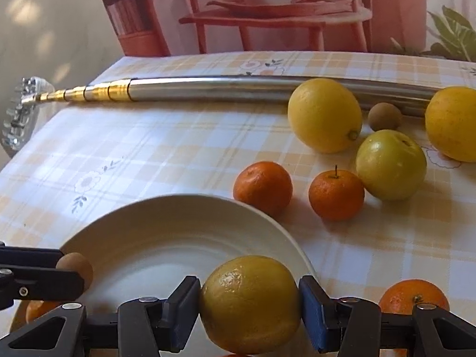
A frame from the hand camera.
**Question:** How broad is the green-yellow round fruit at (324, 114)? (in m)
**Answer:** 0.059

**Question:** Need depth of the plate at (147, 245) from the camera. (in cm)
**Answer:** 23.9

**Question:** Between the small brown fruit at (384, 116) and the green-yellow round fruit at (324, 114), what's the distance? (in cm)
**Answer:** 6.1

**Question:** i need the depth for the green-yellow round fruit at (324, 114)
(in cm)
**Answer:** 24.3

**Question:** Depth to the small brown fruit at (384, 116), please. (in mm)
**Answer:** 267

